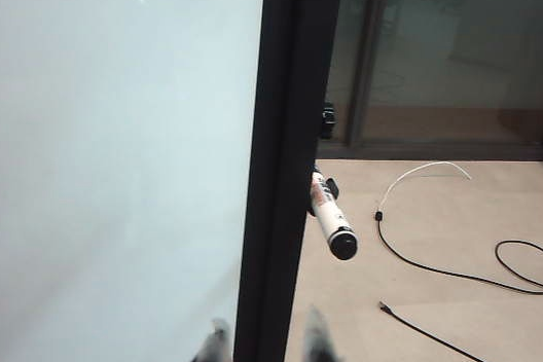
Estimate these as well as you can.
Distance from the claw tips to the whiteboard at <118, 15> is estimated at 7.3 inches.
